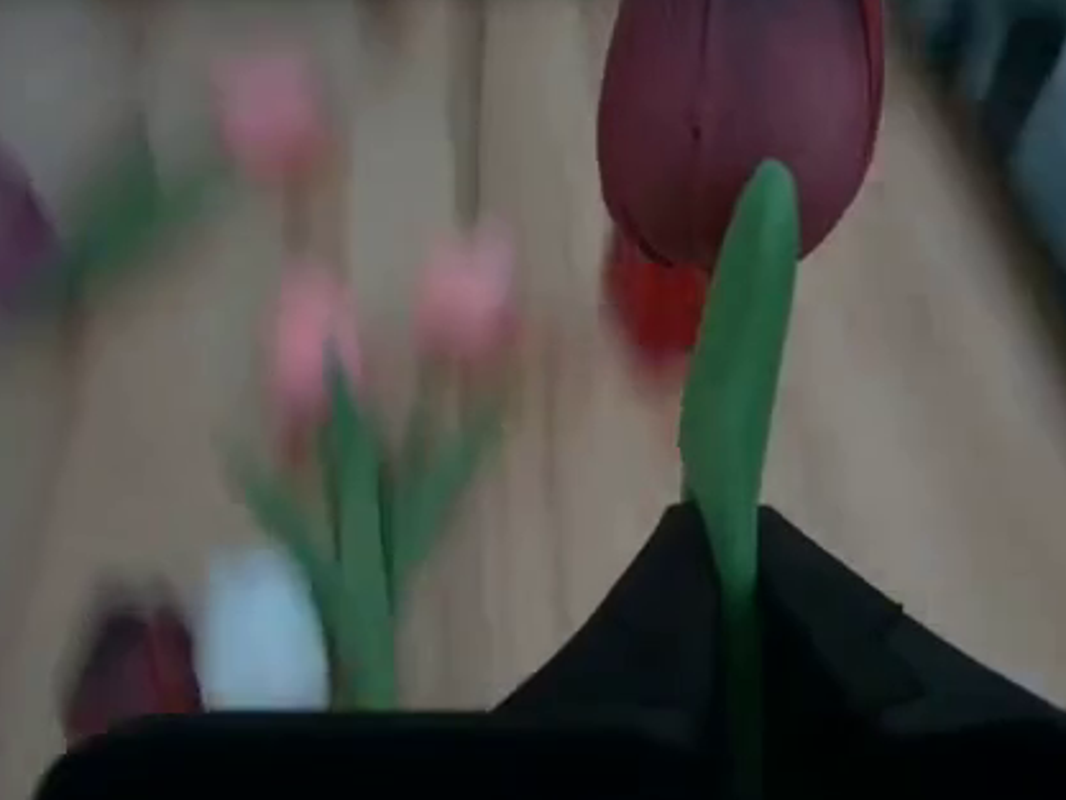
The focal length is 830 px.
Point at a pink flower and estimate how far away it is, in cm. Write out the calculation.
Position in the image: (466, 297)
Opposite edges: (466, 246), (466, 364)
Apparent size = 364 - 246 = 118 px
Actual size ≈ 4.7 cm
Depth = focal length × actual size / apparent size = 830 × 4.7 / 118 = 33.1 cm
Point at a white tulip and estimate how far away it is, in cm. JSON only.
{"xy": [262, 642], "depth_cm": 22.9}
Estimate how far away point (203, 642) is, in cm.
24.0
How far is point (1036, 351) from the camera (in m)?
0.348
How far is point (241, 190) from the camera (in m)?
0.352
